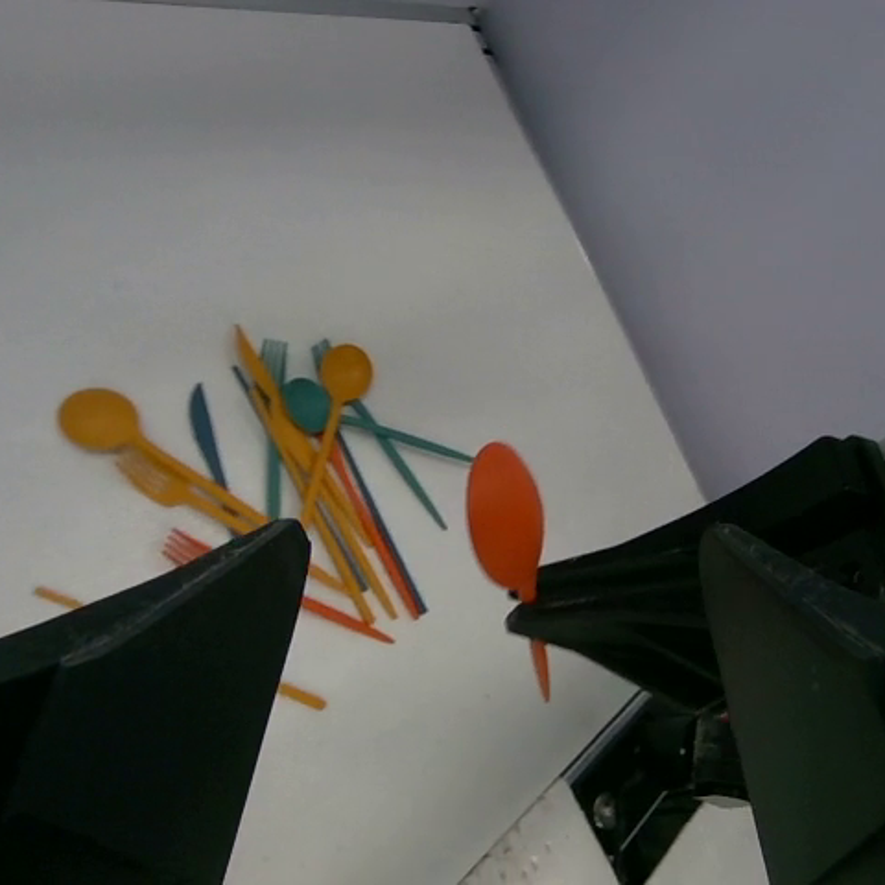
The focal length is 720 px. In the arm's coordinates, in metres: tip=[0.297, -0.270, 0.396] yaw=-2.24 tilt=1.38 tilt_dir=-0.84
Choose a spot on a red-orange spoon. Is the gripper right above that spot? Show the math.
Red-orange spoon: at (506, 515)
Going straight down, the gripper lands at: (94, 687)
Offset right in the image ≈ 0.036 m
Offset up in the image ≈ 0.024 m
Image right, in the arm's axes = (cos(yaw), sin(yaw)) = (cos(-2.24), sin(-2.24)) = (-0.620, -0.784)
Image up, in the arm's axes = (-sin(yaw), cos(yaw)) = (0.784, -0.620)
Move = offset right × image right + offset up × image up = 0.036 × (-0.620, -0.784) + 0.024 × (0.784, -0.620) = (-0.004, -0.043) m
Target = tip + move = (0.297, -0.270) + (-0.004, -0.043) = (0.293, -0.313) m
Length of the move = √((-0.004)² + (-0.043)²) = 0.043 m
Lined up (within 0.02 m)? 0.043 ≥ 0.02, so no
